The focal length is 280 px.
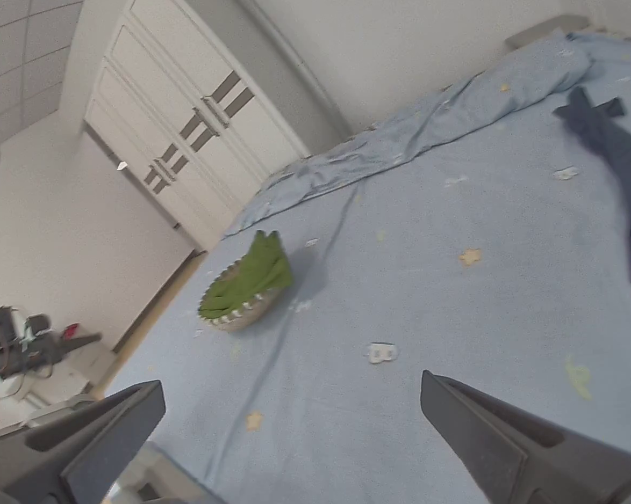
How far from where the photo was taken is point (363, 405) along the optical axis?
331mm

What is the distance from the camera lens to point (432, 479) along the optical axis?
220 mm

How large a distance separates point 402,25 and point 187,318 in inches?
72.42

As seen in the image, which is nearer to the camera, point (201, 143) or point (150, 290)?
point (201, 143)

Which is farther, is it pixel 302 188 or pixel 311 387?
pixel 302 188

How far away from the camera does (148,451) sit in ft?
1.447

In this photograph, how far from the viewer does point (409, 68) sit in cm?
145.5

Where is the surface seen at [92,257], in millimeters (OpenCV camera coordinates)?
(-2668, 81, 2723)

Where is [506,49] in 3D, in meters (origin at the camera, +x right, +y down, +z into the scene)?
(1.075, -1.091, 1.158)

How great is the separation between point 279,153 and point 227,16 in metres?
0.910

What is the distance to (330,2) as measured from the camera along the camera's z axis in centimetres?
130.6

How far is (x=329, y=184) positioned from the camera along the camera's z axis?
39.69 inches

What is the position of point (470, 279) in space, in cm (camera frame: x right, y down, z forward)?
(22.4, 4.0, 37.9)

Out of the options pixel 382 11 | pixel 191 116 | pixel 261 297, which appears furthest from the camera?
pixel 191 116

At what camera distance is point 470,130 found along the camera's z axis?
2.234 ft

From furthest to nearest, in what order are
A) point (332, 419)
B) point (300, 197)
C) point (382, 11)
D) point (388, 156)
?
point (382, 11), point (300, 197), point (388, 156), point (332, 419)

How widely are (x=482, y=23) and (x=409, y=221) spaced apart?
58.15 inches

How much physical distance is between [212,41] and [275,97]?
47.3 cm

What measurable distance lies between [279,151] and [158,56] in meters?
0.986

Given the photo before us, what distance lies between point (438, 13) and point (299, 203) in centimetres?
134.2

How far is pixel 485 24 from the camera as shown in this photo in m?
1.123

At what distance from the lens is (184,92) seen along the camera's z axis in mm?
1473
